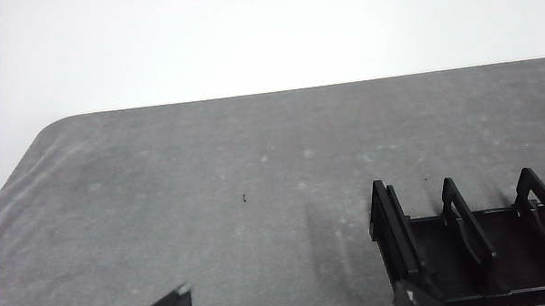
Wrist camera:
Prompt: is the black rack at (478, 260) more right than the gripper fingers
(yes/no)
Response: yes

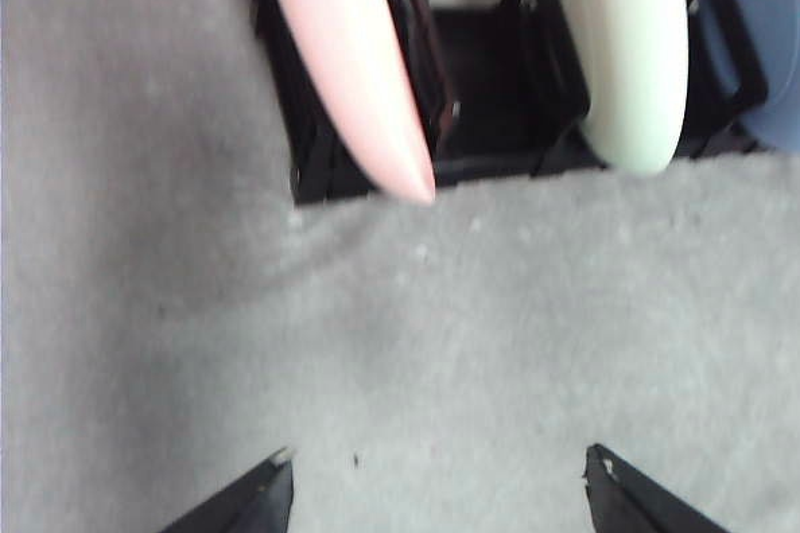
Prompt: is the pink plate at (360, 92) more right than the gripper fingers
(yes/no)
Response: no

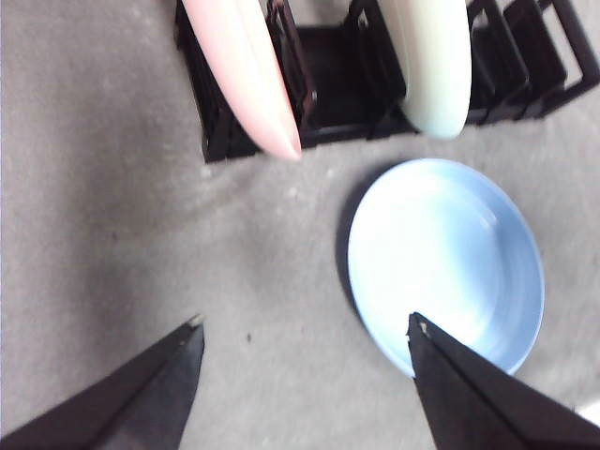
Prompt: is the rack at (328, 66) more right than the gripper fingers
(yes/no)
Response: yes

